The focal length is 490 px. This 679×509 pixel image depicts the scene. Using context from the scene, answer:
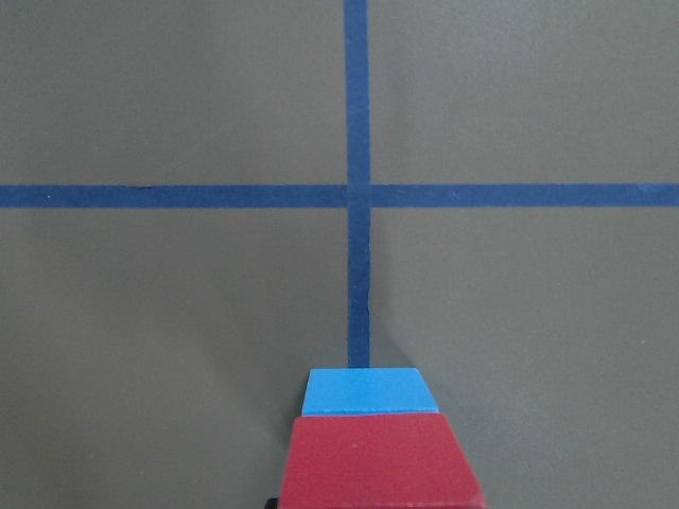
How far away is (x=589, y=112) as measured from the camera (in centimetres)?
21.4

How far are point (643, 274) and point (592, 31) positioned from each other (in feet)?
0.356

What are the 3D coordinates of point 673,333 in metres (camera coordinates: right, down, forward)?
(0.150, 0.035, 0.221)

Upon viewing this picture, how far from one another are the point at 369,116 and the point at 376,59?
0.079 feet

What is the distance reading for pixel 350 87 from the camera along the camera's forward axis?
0.214m

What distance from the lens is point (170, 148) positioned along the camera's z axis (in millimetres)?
217

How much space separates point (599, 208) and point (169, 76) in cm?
19.7

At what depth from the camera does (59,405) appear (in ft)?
0.744

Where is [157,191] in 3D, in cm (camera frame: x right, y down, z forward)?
(-8.1, -2.9, 21.8)

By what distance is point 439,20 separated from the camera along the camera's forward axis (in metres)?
0.211

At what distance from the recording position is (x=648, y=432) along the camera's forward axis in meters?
0.225

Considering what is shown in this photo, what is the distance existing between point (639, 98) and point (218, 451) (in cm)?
24.5

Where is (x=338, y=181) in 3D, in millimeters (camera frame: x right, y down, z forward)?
(0, -33, 217)

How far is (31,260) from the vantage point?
0.727 feet

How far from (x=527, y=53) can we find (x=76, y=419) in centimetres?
26.1

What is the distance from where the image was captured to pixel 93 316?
0.223 m

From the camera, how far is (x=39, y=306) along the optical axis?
0.223m

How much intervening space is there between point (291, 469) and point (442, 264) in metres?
0.116
